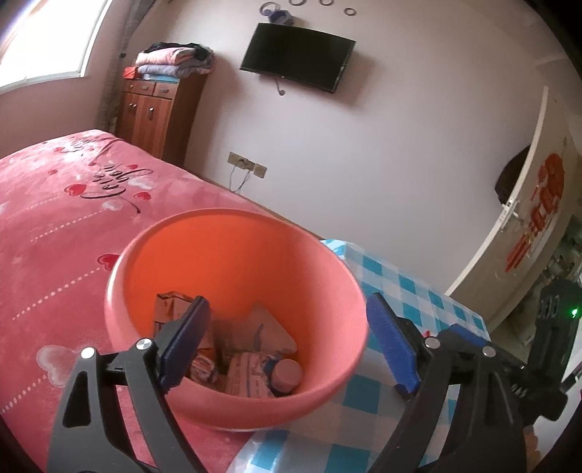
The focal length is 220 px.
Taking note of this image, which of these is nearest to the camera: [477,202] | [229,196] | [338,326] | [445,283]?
[338,326]

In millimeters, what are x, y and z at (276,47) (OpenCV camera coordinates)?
(-77, -1282, 1095)

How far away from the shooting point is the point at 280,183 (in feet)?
5.28

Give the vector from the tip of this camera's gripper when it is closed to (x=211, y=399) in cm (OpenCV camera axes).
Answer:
(-3.6, 4.3, -4.8)

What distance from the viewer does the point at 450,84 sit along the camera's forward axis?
89.1 cm

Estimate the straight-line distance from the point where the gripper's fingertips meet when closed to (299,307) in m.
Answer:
0.15

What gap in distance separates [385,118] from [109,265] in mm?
1522

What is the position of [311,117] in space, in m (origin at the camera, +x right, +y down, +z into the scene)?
(0.157, -0.801, 1.336)

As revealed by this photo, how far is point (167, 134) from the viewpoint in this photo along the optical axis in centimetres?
143.6

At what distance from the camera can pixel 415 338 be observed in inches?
2.86

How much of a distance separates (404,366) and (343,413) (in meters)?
0.22

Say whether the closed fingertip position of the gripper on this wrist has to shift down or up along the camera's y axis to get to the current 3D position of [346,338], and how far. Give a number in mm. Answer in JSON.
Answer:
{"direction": "down", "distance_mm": 54}

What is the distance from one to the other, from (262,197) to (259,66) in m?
1.00

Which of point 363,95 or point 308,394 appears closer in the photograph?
point 308,394

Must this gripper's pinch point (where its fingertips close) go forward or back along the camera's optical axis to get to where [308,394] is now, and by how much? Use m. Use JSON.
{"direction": "back", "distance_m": 0.031}

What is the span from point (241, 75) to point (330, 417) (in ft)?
6.15

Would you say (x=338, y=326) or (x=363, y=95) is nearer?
(x=338, y=326)

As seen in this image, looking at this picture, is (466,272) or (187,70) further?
(187,70)

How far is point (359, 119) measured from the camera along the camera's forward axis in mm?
1233

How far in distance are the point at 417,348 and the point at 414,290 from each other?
0.51m

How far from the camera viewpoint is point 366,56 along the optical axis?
102.3cm

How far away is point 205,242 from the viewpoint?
237 millimetres

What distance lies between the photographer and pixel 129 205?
51.0 cm

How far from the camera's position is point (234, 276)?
278 mm

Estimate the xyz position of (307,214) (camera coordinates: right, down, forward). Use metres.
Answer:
(0.144, -0.168, 1.641)

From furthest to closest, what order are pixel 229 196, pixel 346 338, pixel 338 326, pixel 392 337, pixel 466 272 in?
pixel 466 272
pixel 229 196
pixel 338 326
pixel 346 338
pixel 392 337

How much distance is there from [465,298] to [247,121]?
196.4cm
